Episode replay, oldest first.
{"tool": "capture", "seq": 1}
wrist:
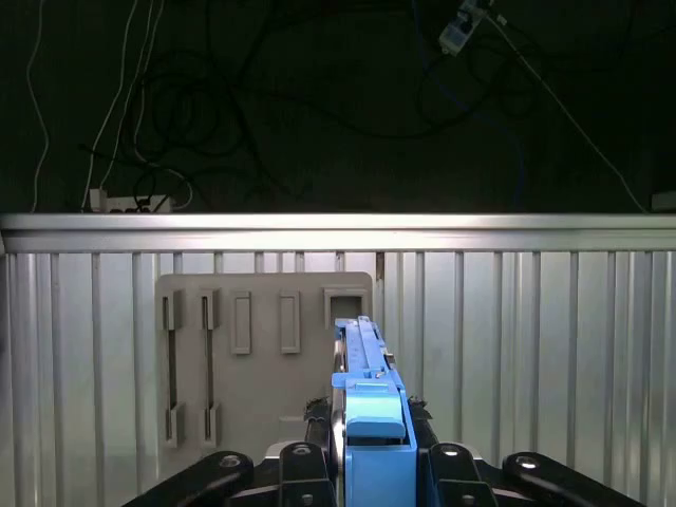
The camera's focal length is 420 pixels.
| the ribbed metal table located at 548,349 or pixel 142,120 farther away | Pixel 142,120. |
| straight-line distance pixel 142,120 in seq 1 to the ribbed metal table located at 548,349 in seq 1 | 1227 mm. |
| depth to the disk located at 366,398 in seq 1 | 133 mm. |
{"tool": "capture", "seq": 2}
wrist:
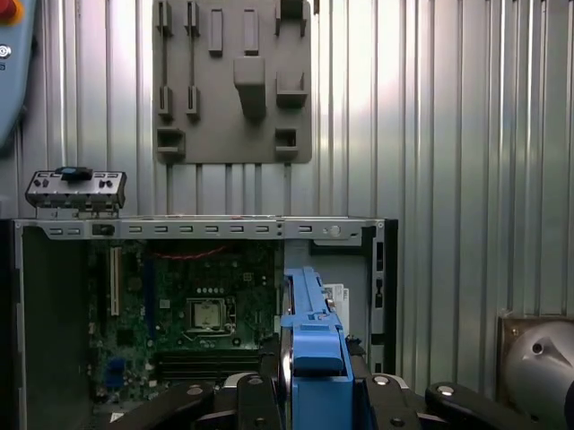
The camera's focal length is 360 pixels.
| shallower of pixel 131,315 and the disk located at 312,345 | The disk located at 312,345. |
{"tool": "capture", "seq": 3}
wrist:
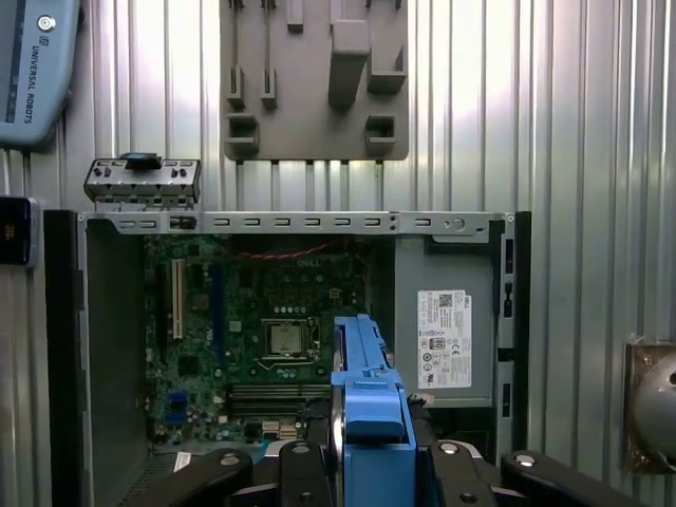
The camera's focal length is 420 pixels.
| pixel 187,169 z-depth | 346 mm. |
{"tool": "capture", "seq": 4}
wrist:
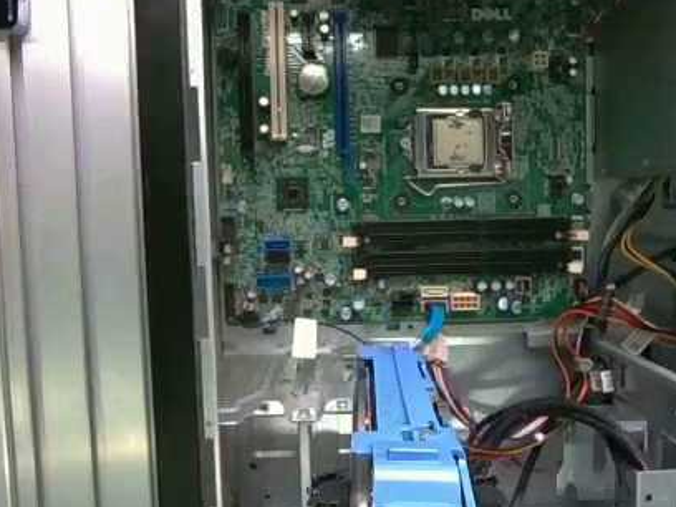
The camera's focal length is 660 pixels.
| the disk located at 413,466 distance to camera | 135 mm. |
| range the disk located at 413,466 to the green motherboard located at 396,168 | 311 mm. |
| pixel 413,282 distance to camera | 431 mm. |
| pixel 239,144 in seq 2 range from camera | 474 mm. |
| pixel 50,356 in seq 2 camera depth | 362 mm. |
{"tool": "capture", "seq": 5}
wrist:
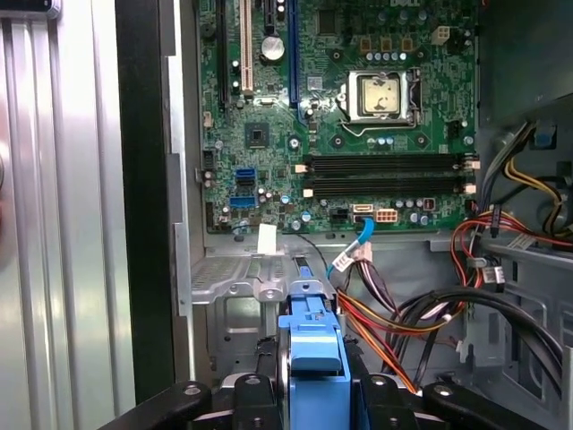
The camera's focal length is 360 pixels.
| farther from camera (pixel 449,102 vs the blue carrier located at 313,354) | Pixel 449,102. |
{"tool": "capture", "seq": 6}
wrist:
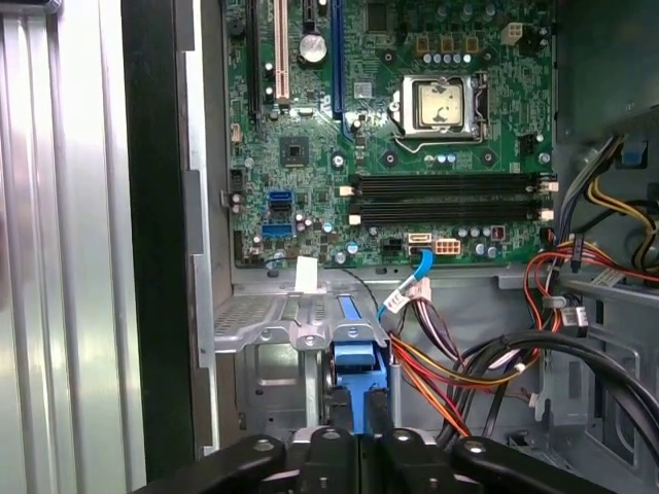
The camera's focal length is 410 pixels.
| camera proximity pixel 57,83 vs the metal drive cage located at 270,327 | The metal drive cage located at 270,327. |
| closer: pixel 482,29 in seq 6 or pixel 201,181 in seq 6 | Pixel 201,181 in seq 6. |
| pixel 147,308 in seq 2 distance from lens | 459 mm. |
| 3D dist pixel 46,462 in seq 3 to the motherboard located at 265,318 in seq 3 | 310 mm. |
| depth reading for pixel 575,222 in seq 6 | 324 mm. |
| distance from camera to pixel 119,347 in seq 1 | 407 mm. |
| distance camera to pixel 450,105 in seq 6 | 301 mm. |
